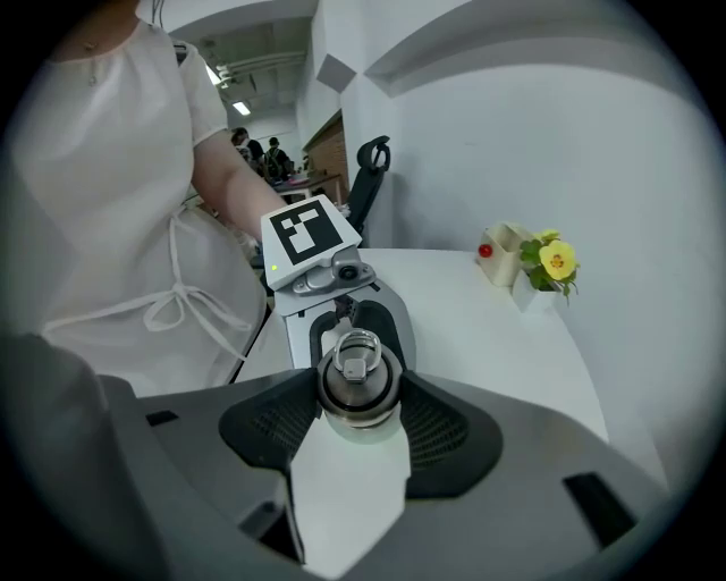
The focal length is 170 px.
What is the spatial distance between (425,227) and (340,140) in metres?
1.637

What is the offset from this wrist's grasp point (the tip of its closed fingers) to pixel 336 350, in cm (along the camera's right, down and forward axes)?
(-1.0, -1.5, -0.5)

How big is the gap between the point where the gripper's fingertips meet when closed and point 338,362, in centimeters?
2.0

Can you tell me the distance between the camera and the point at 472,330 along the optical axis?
0.848ft

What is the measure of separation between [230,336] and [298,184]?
2.127m

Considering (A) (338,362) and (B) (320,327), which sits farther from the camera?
(B) (320,327)

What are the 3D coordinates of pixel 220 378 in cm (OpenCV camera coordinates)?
(-22.3, 14.1, 20.2)

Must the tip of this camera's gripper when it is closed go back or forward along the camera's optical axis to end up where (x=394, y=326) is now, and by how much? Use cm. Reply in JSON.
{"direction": "forward", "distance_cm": 5.5}

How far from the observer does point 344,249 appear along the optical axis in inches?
5.97

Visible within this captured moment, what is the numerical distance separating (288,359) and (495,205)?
2.454 ft

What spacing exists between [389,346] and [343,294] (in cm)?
7.1

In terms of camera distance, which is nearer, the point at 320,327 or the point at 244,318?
the point at 320,327

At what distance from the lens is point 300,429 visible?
71mm

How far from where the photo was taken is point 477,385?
0.638ft

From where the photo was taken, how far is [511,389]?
17.7cm

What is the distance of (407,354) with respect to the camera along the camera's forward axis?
150 mm

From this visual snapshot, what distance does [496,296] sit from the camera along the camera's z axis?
30.4 centimetres

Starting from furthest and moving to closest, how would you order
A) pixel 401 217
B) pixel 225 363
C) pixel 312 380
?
pixel 401 217, pixel 225 363, pixel 312 380

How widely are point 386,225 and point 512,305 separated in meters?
1.060

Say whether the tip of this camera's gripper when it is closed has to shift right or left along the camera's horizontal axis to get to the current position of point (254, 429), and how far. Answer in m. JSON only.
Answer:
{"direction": "left", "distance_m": 0.030}

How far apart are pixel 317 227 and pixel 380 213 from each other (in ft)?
3.687

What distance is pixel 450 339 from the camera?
0.253m

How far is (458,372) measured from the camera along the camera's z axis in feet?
0.697

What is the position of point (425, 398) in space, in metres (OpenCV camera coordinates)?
(0.027, 0.049, 0.066)

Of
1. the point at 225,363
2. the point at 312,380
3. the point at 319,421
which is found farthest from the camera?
the point at 225,363

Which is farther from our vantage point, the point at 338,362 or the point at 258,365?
the point at 258,365

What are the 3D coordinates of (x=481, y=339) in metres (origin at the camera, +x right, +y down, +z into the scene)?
(0.193, 0.085, 0.243)
